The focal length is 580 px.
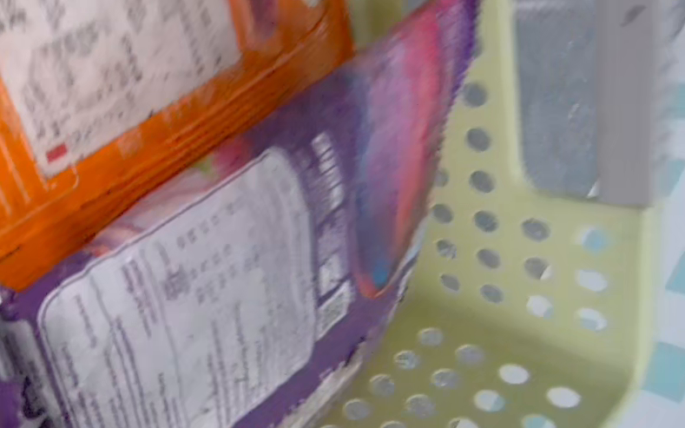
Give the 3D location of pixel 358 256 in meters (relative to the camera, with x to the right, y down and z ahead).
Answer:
(0.003, 0.010, 0.152)

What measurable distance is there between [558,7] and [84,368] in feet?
0.510

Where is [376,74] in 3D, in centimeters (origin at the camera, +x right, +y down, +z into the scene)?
(0.6, -2.9, 14.3)

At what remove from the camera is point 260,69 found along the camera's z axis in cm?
14.9

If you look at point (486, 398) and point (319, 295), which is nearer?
point (319, 295)

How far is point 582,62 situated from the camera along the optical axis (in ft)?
0.633

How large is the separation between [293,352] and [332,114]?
5.2 centimetres

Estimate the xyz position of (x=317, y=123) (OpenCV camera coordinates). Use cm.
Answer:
(-0.6, -1.7, 12.8)

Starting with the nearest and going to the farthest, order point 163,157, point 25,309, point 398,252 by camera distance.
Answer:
1. point 25,309
2. point 163,157
3. point 398,252

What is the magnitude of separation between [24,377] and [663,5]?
17.2 cm

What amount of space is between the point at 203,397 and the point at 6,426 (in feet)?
0.143

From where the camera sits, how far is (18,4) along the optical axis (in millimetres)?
99

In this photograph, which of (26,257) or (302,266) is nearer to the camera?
(26,257)

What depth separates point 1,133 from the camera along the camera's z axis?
9.8cm

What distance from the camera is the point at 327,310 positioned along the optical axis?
14.8 cm

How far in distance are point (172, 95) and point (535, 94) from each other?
0.387ft

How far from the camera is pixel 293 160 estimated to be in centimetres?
12.1

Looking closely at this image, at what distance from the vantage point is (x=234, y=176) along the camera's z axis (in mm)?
111

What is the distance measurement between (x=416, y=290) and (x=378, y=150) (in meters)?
0.135

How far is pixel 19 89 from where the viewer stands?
0.326 feet

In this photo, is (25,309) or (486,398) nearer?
(25,309)

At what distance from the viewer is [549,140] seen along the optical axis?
20.9 cm

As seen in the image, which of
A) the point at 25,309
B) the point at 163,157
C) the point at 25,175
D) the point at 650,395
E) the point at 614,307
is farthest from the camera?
the point at 650,395
